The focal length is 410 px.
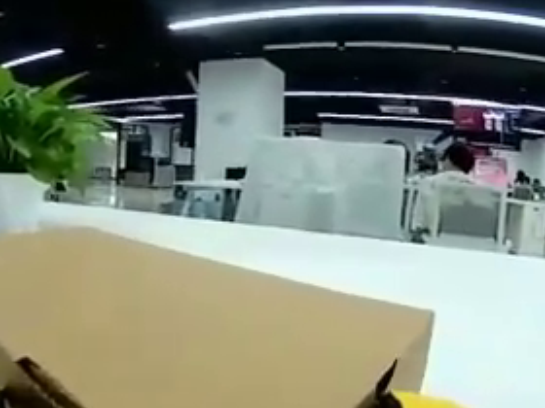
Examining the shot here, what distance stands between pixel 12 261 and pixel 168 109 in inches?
200.33

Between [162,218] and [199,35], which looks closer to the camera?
[162,218]

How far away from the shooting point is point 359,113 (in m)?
5.535

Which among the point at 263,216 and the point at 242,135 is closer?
the point at 263,216

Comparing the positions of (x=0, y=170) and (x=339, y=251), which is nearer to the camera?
(x=0, y=170)

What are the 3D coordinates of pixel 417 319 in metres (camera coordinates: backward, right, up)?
(-0.165, 0.065, -0.048)

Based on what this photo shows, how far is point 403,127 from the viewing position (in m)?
5.594

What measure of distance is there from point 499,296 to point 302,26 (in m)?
4.280

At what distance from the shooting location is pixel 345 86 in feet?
17.909

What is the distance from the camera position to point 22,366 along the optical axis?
9.7 cm

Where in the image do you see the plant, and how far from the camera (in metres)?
[8, 156], 0.611 metres

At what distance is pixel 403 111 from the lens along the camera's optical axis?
5.502 m

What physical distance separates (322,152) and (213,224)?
361 mm

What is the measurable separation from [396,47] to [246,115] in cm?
204.9

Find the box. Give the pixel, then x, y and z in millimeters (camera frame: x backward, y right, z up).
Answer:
(183,381), at (-105, -23, -50)

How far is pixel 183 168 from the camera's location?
16.466 ft

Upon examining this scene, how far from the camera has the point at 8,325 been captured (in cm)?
11.9

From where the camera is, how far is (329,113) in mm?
5571

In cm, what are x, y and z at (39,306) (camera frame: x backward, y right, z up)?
(-14.0, -9.1, -4.1)
